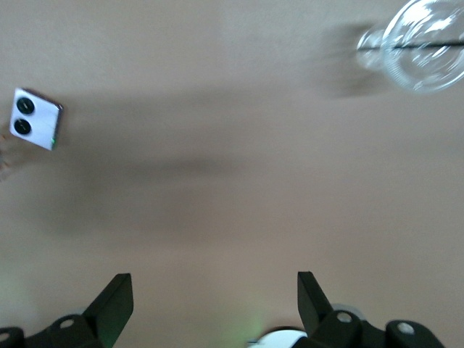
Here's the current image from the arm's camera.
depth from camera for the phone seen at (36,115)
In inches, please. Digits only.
19.0
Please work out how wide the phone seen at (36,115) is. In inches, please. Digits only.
3.3
